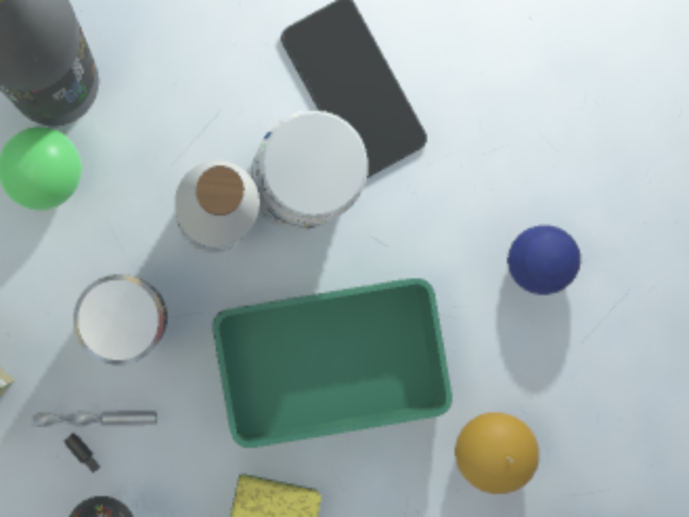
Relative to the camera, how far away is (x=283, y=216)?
2.625 ft

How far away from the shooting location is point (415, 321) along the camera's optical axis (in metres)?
0.904

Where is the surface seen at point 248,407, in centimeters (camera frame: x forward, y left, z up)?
(88.1, 8.0, -12.4)

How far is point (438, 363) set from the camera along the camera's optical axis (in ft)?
2.853

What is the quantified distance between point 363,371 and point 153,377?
0.573ft

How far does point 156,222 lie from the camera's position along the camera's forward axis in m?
0.879

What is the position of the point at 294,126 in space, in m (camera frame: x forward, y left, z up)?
(0.780, 0.037, 0.095)

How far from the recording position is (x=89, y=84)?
2.686 ft

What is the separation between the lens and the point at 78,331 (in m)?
0.749

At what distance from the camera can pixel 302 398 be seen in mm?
888

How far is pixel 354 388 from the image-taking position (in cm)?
89.5

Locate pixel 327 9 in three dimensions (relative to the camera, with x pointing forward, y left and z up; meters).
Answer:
(0.898, 0.015, 0.205)

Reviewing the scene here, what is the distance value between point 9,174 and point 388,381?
353 mm

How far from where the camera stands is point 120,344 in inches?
29.60

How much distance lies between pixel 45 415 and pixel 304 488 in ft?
0.732
